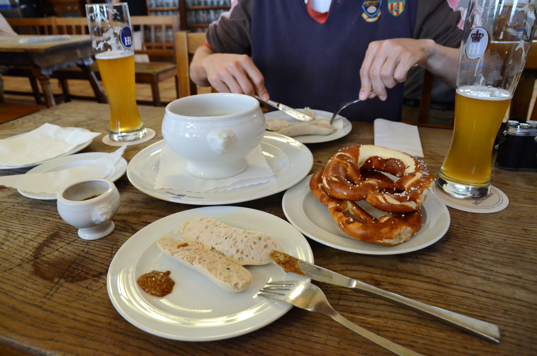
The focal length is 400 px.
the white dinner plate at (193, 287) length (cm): 18.5
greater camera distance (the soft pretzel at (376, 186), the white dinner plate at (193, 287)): soft pretzel
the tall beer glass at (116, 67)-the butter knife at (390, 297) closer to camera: butter knife
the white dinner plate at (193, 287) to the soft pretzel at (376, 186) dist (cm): 22.1
